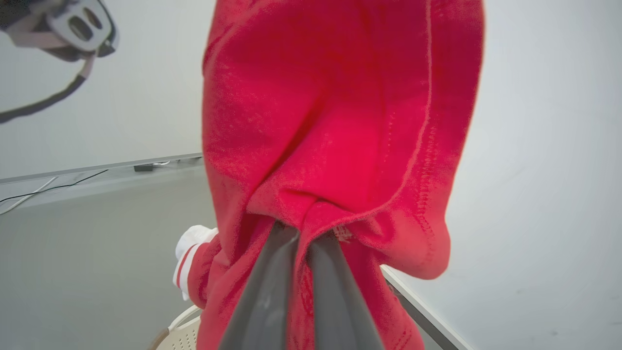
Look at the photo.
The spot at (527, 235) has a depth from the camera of forty-three centimetres.
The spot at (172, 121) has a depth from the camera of seventy-two centimetres.
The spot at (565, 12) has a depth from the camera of thirty-three centimetres.
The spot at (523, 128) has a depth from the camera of forty-one centimetres.
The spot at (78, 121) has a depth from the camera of fifty-nine centimetres.
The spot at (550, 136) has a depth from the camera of thirty-eight centimetres.
